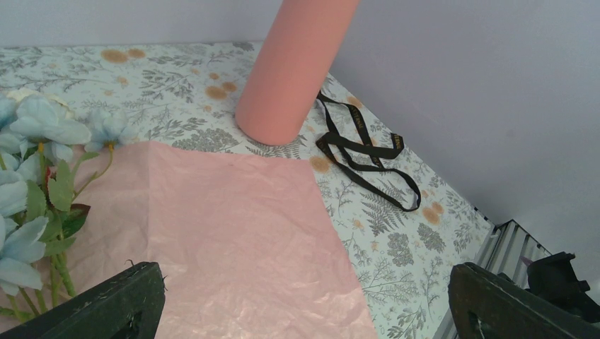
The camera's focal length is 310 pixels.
**Question:** If x increases rightward in the image, is the image x of the salmon-pink vase minus the image x of the leaf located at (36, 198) negative or positive?
**Answer:** Positive

**Question:** Scanning the gripper right-to-left across the camera view, does it line up with the leaf after or before crossing where it is now?
**Answer:** After

**Question:** If the camera focused exactly on the leaf, would the salmon-pink vase be blurred because it lies in front of the focus or behind the focus?
**Answer:** Behind the focus

**Question:** A robot ignoring depth compares the image sizes of the salmon-pink vase and the leaf. Would it underestimate or overestimate the true size of the leaf relative to the salmon-pink vase?
**Answer:** Overestimate

